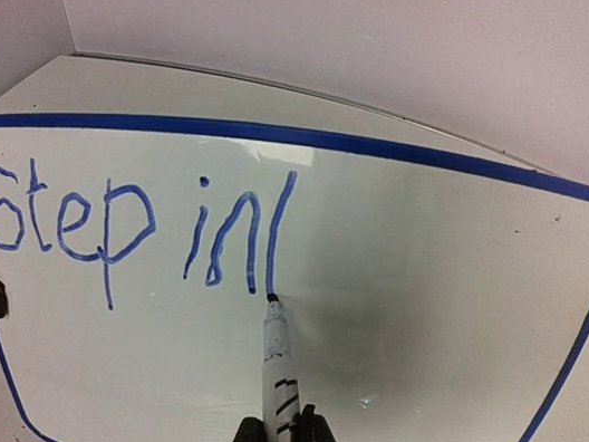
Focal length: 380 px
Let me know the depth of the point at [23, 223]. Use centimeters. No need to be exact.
around 14 cm

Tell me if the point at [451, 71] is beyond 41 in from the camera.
no

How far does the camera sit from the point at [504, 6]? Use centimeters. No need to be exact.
around 36 cm

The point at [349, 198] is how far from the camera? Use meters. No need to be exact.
around 0.12 m

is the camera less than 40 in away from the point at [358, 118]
yes

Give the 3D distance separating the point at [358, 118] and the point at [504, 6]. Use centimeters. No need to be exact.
around 24 cm

